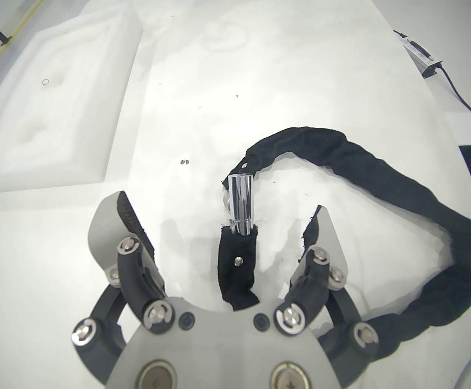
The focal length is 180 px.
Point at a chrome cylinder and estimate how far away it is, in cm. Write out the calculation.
Pixel: (241, 204)
Opposite edges: (240, 174), (241, 234)
Size in pixels = √((241 − 240)² + (234 − 174)²) = 60 px
True size ≈ 4.5 cm
Distance = focal length × true size / size in pixels = 180 × 4.5 / 60 = 13.5 cm
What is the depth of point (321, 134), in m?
0.15
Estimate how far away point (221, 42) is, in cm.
24.8
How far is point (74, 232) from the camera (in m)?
0.18
